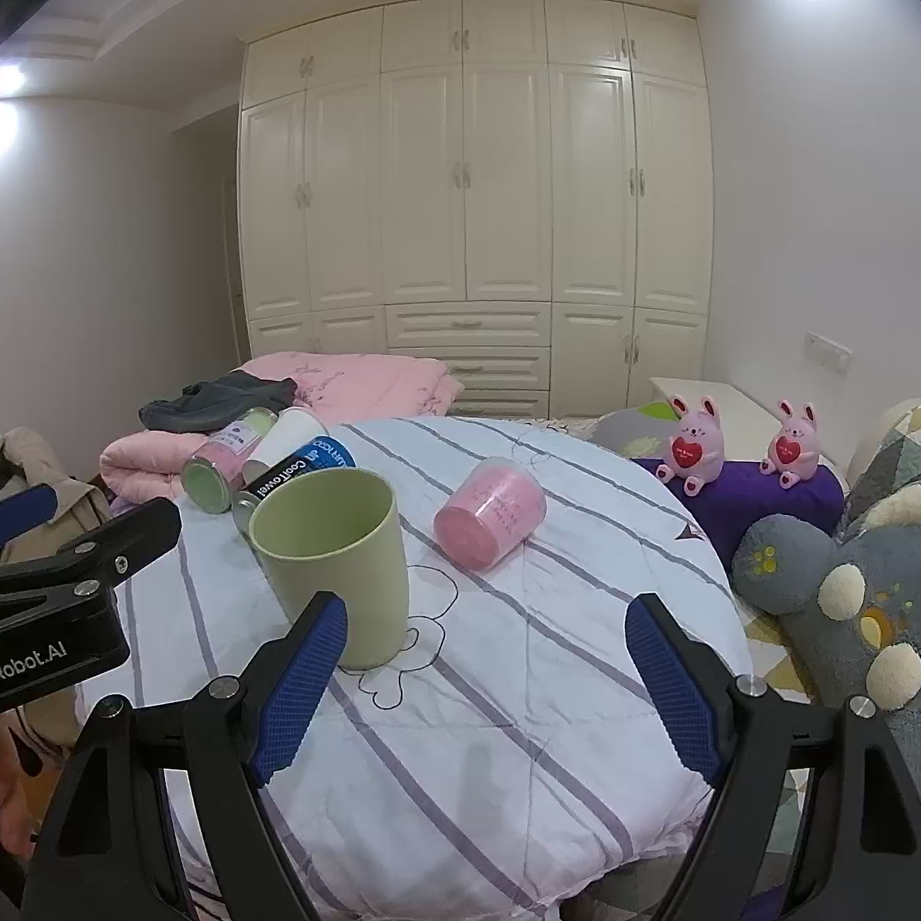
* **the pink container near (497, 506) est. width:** 58 mm.
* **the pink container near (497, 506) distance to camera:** 306 mm.
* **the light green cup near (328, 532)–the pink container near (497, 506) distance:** 118 mm.
